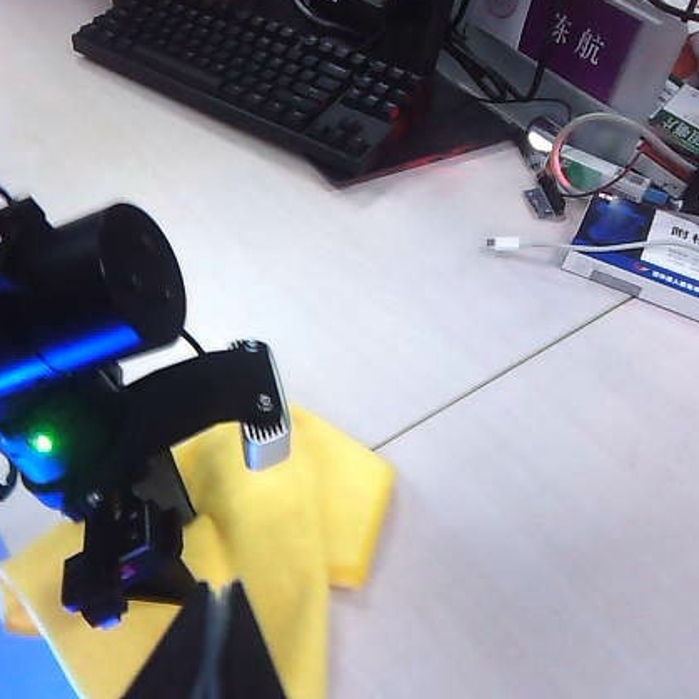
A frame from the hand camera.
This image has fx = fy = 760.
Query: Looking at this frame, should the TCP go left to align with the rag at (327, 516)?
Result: No
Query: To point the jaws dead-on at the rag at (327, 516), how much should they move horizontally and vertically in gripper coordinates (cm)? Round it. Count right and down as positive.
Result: [3, 27]
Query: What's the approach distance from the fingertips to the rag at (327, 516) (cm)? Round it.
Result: 25
